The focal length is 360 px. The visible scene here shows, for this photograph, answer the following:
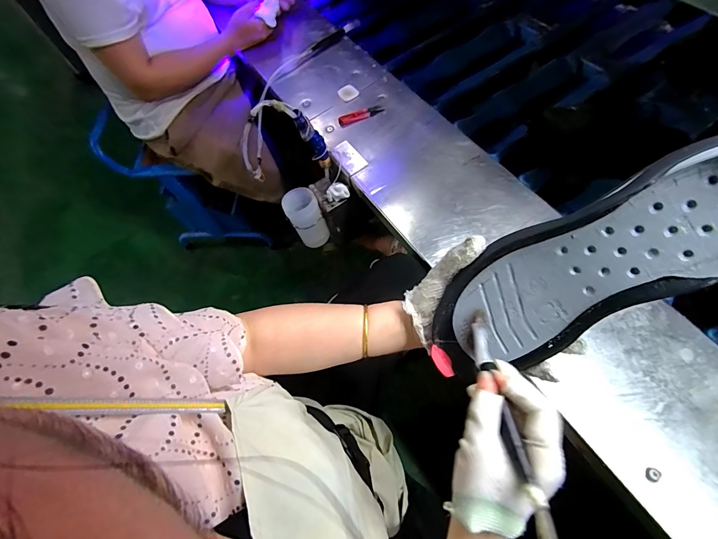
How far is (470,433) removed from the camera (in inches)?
11.17

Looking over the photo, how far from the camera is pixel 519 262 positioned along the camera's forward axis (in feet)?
1.11

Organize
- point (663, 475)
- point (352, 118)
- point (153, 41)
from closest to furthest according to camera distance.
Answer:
point (663, 475)
point (352, 118)
point (153, 41)

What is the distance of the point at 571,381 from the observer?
49.6 cm

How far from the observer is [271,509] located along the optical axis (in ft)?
0.77

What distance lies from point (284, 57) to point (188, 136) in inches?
13.52

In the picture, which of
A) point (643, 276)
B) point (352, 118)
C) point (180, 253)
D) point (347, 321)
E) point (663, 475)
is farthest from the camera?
point (180, 253)

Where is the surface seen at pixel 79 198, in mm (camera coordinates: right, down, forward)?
(-1176, -299, 1515)

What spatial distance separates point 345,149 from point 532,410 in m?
0.61

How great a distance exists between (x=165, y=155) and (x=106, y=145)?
714mm

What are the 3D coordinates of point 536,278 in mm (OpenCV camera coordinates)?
(165, 9, 335)

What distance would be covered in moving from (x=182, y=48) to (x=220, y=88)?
11.8 centimetres

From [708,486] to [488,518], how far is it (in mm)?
376

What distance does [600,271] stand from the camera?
309 mm

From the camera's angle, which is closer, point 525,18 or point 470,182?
point 470,182

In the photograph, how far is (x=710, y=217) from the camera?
270mm

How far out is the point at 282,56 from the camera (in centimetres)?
89.2

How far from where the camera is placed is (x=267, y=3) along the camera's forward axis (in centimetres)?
84.7

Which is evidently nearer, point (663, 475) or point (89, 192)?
point (663, 475)

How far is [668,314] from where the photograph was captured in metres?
0.51

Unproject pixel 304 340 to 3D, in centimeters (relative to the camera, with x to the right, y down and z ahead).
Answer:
(-5.9, 7.6, 39.0)

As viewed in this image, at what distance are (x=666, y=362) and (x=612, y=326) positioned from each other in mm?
76

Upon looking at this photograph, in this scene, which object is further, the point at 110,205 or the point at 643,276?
the point at 110,205
